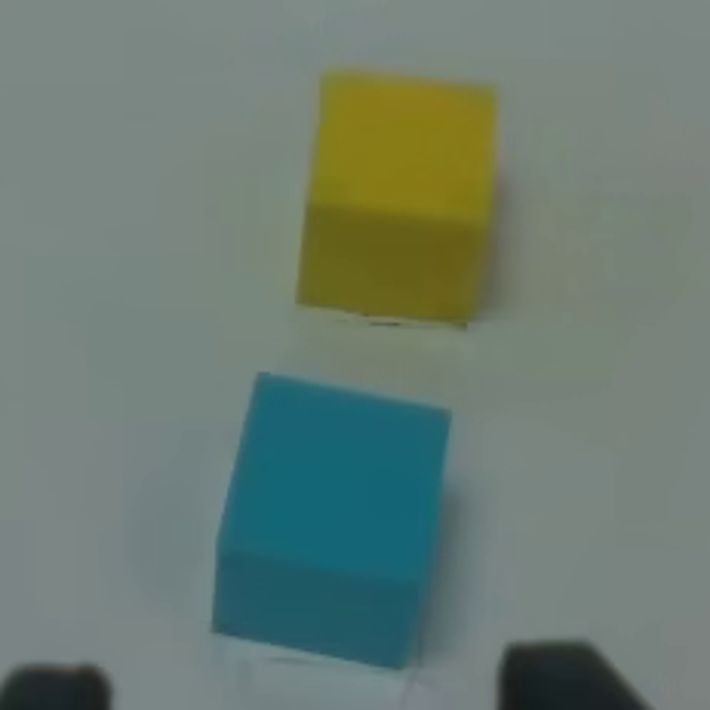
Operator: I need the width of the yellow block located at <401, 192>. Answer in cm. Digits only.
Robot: 4.1
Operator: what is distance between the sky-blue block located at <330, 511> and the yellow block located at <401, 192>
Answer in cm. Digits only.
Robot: 8.2
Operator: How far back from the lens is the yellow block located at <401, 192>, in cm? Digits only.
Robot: 41.3
